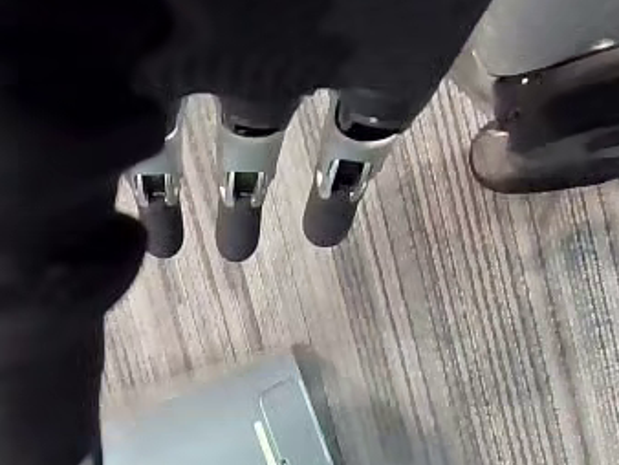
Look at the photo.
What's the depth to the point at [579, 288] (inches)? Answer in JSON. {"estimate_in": 18.9}
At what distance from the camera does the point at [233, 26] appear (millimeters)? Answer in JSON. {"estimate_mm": 65}
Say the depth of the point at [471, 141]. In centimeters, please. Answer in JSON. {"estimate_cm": 50.6}
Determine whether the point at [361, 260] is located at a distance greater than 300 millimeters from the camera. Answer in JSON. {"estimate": true}
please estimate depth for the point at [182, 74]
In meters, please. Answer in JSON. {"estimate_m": 0.068}
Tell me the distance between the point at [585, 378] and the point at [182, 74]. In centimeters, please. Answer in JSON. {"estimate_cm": 49.7}
